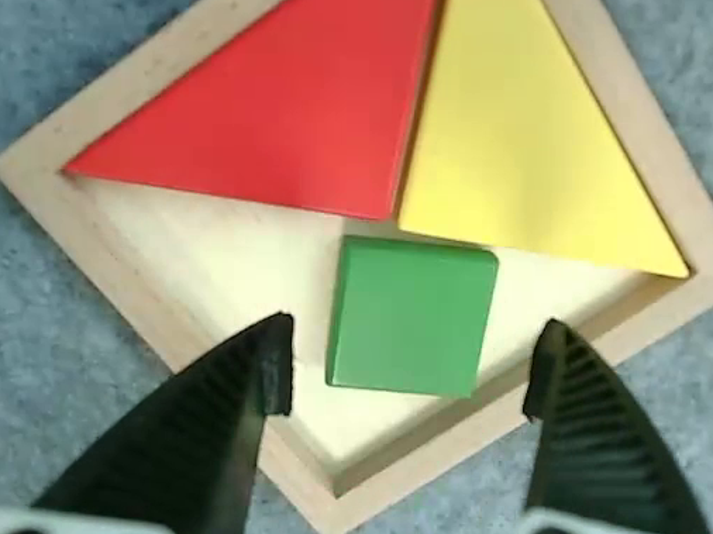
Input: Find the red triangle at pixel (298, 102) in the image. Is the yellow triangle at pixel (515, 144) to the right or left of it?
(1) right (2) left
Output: 1
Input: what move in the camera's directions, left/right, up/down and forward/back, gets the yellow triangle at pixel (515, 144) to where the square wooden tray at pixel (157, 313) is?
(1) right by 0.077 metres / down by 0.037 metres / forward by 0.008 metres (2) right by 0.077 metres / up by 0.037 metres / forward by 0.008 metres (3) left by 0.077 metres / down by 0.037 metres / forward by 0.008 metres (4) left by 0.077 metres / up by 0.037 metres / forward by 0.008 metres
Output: 3
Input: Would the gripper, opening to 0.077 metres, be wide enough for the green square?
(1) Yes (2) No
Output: 1
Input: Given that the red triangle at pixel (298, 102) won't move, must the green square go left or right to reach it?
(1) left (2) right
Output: 1
